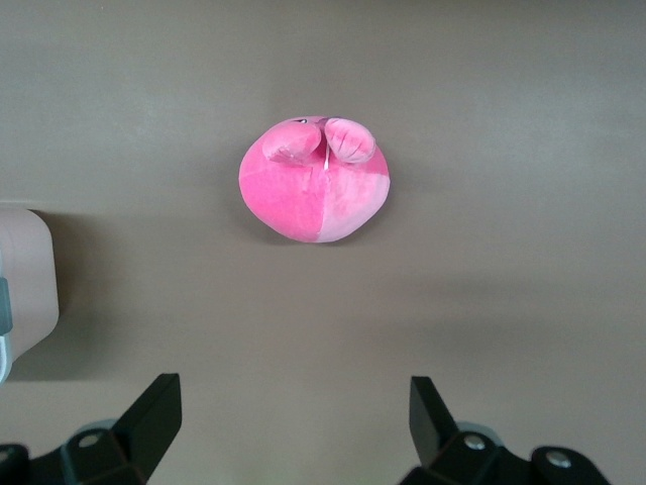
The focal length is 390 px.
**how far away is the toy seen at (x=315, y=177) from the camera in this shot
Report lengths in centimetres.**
Looks like 42.4 centimetres.

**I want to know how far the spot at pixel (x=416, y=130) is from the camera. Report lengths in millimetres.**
Somewhere near 552 millimetres.

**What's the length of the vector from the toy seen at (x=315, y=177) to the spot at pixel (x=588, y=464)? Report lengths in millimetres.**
About 361 millimetres.

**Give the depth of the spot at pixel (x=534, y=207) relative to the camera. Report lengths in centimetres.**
Somewhere near 57.5 centimetres.

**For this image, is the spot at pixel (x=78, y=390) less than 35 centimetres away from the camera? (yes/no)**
No.

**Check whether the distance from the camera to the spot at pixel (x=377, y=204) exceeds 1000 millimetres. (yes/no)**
No.

